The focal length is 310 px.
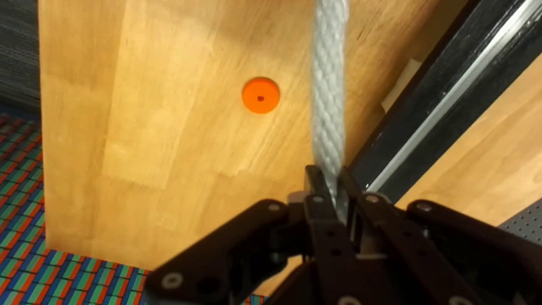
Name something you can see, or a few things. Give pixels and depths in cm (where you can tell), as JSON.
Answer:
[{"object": "rope", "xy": [330, 76]}, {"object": "rail", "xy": [444, 97], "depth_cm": 24.8}]

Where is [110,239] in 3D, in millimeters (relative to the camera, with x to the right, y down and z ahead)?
(-251, 132, 482)

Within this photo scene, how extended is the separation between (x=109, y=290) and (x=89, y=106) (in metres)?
0.610

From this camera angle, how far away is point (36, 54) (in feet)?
3.544

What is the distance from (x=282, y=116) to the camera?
333 mm

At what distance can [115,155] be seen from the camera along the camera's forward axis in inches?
14.61

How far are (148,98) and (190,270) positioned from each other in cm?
27.1

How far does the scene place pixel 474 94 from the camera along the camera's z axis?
9.68 inches

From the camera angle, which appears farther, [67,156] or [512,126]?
[67,156]

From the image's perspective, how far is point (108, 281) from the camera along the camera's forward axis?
77.0cm

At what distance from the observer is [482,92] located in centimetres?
24.5

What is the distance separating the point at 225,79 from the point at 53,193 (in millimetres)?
297

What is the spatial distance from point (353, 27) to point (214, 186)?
0.248m

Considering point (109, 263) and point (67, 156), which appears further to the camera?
point (109, 263)

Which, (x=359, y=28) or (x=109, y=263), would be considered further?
(x=109, y=263)

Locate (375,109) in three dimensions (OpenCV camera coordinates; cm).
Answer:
(10.8, -4.7, 32.6)

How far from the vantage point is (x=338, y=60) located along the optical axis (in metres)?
0.128

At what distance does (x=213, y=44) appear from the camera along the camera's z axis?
11.15 inches
